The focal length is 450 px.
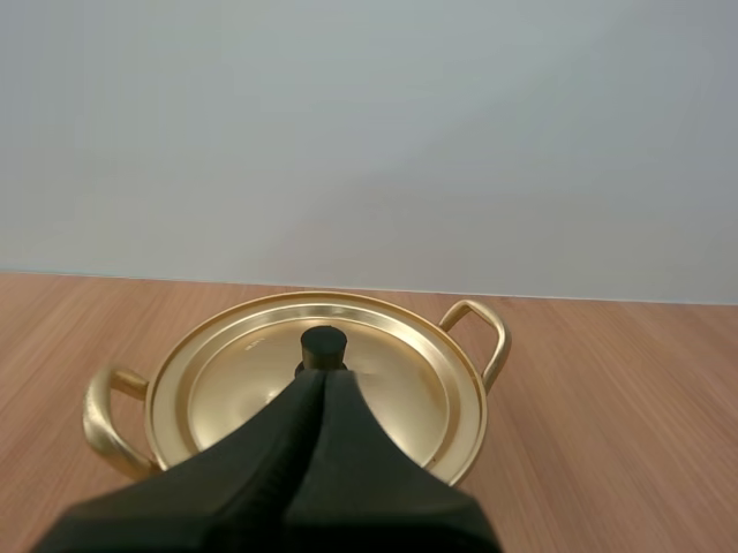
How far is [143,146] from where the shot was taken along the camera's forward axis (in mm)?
361

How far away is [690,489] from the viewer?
27.6 cm

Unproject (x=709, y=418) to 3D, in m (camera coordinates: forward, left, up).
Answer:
(0.334, -0.250, -0.108)

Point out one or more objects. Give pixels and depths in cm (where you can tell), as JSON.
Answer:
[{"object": "lid", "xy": [386, 373], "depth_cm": 24.7}, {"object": "knob", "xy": [324, 343]}]

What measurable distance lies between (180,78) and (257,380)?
0.809 ft

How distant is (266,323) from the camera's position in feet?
0.91

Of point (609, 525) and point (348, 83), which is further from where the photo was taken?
point (348, 83)

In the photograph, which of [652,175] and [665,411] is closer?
[665,411]

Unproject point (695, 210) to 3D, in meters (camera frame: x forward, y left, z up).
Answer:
(0.435, -0.312, 0.064)

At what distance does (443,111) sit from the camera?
1.206ft

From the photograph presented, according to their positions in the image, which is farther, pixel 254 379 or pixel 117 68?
pixel 117 68

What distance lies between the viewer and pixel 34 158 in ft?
1.18

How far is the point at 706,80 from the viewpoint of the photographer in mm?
374

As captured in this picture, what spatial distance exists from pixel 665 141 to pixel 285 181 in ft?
1.11

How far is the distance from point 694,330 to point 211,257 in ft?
1.57

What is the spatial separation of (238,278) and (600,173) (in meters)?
0.35

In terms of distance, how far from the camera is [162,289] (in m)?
0.41

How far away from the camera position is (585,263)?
0.45 meters
